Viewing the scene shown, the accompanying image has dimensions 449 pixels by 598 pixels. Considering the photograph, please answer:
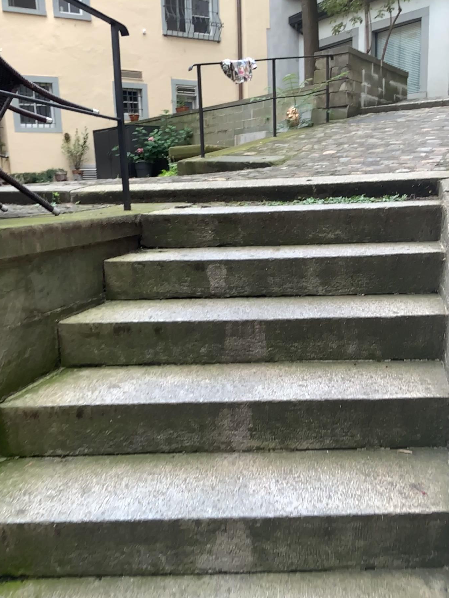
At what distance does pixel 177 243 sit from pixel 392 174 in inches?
52.3

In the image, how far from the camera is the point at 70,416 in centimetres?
173

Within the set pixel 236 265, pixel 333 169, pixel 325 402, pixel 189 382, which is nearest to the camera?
pixel 325 402

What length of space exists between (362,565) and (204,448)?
1.89 ft

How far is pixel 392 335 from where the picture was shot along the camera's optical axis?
1.99 m

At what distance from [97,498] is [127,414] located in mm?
301

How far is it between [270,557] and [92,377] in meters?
0.88

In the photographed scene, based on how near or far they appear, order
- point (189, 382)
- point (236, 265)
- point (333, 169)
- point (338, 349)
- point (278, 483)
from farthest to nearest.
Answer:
point (333, 169) → point (236, 265) → point (338, 349) → point (189, 382) → point (278, 483)

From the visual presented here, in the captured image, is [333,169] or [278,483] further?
[333,169]

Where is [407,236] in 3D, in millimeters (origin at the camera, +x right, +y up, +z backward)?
(849, 292, -2466)

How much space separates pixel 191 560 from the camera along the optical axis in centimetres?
146

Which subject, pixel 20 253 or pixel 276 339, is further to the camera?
pixel 276 339

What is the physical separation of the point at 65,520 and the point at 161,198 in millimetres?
1969

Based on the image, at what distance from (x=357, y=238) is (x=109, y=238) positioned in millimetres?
1136

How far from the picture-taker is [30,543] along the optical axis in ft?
4.78

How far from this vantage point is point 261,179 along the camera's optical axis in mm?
3167

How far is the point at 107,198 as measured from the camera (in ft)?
10.4

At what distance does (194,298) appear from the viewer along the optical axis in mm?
2273

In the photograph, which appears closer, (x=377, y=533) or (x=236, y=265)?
(x=377, y=533)

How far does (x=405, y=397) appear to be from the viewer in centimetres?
172

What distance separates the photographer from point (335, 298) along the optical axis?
2.19 metres

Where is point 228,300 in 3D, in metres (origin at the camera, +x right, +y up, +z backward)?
(0.02, -0.01, -2.18)

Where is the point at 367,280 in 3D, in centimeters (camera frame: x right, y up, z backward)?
(61, 8, -227)
